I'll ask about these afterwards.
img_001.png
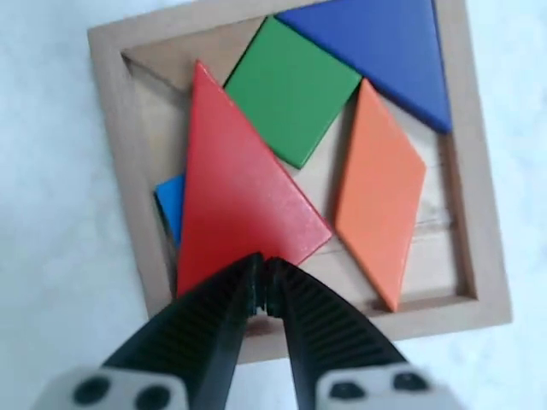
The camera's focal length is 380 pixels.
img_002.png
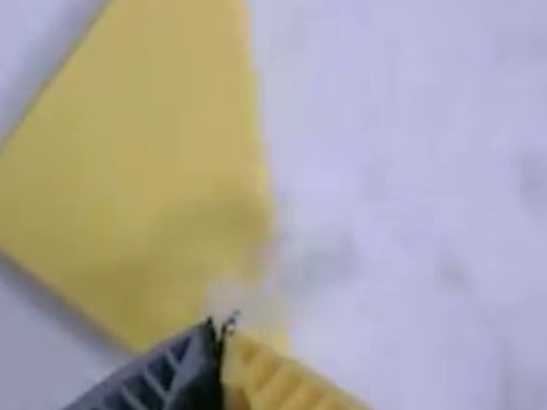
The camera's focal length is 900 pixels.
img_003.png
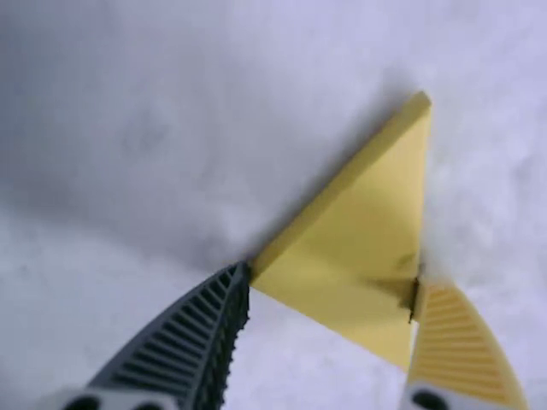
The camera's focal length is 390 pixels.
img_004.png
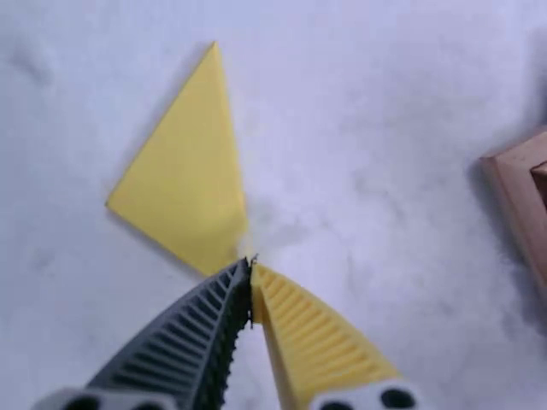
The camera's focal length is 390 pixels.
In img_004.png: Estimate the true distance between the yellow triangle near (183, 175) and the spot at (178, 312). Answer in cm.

5.3 centimeters

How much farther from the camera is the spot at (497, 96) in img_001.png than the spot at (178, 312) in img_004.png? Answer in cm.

3.3 centimeters

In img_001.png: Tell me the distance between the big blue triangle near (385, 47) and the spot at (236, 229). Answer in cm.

7.8 centimeters

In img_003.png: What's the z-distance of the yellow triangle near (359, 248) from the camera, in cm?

10.7 centimeters

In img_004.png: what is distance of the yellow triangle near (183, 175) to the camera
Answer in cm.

13.7 centimeters

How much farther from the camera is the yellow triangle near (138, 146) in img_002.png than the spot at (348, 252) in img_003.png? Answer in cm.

3.2 centimeters

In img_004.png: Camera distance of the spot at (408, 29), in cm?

13.7 centimeters

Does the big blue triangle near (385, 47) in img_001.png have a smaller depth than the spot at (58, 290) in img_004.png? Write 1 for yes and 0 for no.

1

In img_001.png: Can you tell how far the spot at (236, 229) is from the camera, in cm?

13.1 centimeters

